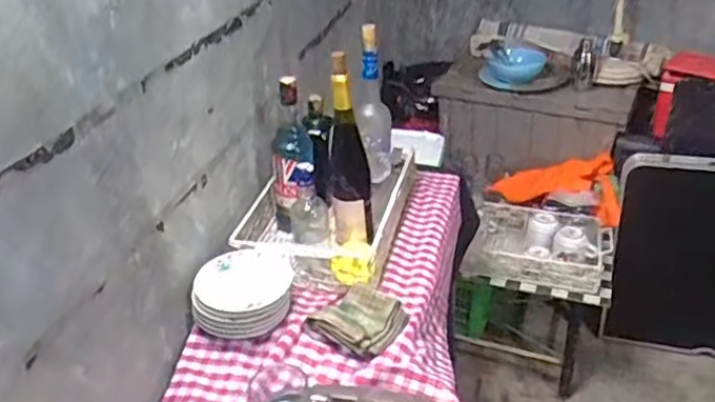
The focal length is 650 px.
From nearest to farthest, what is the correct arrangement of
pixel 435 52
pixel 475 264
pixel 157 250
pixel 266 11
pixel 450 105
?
pixel 157 250 < pixel 266 11 < pixel 475 264 < pixel 450 105 < pixel 435 52

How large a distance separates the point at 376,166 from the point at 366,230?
149mm

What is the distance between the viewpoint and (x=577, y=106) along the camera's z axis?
1.936 m

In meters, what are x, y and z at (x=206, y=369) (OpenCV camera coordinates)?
(-0.225, 0.252, 0.968)

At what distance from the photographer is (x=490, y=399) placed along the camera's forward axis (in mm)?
1906

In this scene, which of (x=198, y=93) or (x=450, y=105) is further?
(x=450, y=105)

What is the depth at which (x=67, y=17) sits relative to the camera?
696 millimetres

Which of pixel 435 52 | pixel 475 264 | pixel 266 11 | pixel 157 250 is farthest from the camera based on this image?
pixel 435 52

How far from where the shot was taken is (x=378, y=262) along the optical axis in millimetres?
1076

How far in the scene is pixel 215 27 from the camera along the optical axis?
103.0 cm

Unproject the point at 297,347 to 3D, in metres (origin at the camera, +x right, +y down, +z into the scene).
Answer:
(-0.092, 0.224, 0.992)

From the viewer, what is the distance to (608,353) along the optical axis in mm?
2038

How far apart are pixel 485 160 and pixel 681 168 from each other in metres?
0.551

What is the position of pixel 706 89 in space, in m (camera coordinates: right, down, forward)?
(0.988, -0.314, 1.839)

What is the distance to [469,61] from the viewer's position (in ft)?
6.950

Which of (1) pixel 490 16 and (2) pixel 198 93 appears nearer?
(2) pixel 198 93

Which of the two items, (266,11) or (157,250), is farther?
(266,11)

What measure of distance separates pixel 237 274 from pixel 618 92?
1.524 m

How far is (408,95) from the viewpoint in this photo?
220.9 cm

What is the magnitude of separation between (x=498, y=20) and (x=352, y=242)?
126.4cm

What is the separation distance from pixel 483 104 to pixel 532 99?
155mm

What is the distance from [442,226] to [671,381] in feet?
3.754

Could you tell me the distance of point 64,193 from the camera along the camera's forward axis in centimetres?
72.3
